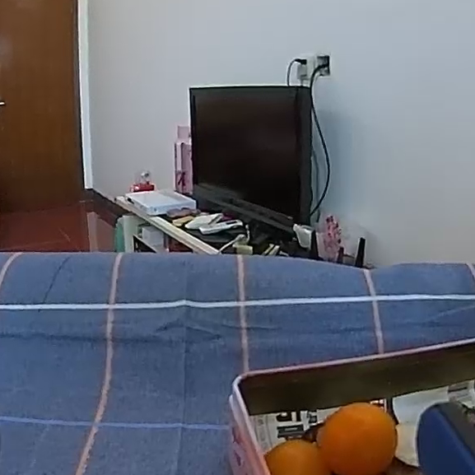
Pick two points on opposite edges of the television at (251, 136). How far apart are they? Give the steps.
Real size ≈ 48.7 cm
Endpoints: (251, 86), (251, 221)
Size in the image = 221 - 86 = 135 px
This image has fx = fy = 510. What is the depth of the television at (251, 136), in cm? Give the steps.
Depth = focal length × real size / size in the image = 510 × 48.7 / 135 = 184.0 cm
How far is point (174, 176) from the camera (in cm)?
280.4
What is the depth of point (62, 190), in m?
4.34
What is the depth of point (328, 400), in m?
0.27
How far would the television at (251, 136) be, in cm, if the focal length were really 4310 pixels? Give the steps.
Depth = focal length × real size / size in the image = 4310 × 48.7 / 135 = 1554.8 cm
